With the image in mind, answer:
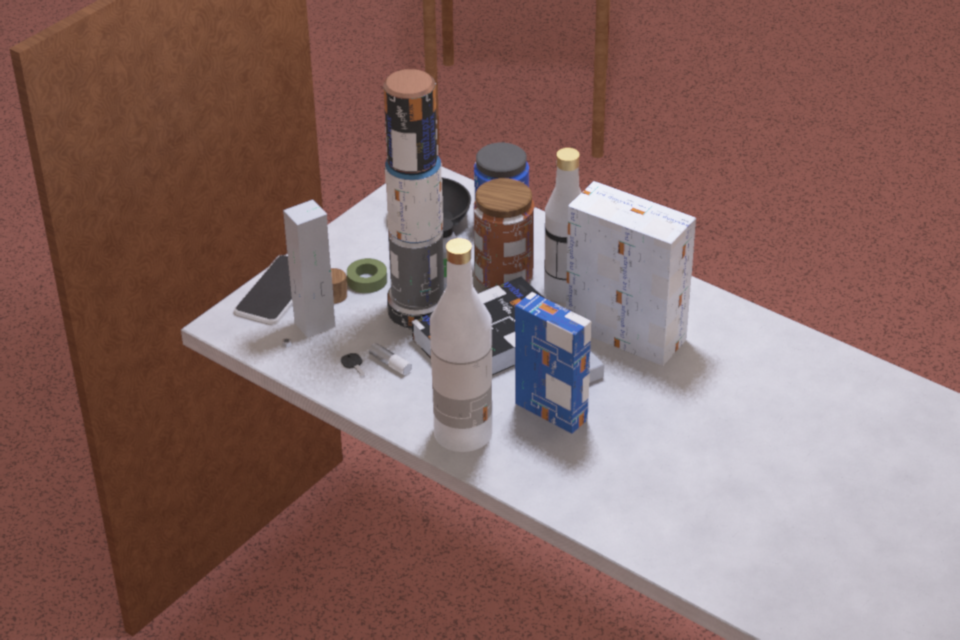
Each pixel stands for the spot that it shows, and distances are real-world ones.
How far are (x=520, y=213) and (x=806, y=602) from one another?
692 mm

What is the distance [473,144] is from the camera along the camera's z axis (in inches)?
170.89

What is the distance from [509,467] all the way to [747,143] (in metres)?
2.142

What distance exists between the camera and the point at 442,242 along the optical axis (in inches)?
99.10

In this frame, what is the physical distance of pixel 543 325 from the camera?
7.639 feet

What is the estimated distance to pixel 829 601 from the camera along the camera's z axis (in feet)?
7.142

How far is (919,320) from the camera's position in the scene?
3822 millimetres

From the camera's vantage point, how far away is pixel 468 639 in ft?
10.412

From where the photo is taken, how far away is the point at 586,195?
8.066ft

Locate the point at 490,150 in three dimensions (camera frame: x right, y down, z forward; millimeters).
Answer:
(15, -243, 2667)

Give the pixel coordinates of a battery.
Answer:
(390, 359)

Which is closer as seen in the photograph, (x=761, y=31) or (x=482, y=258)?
(x=482, y=258)

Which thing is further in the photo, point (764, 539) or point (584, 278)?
point (584, 278)

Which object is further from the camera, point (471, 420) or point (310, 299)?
point (310, 299)

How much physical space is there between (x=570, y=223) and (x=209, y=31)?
0.661m

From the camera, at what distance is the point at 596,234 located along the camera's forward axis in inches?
96.12

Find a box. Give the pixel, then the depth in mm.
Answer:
[310,268], 2493 mm

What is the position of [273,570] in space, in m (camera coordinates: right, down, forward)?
(-0.367, 0.445, 3.303)

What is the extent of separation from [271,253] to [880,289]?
1444 mm
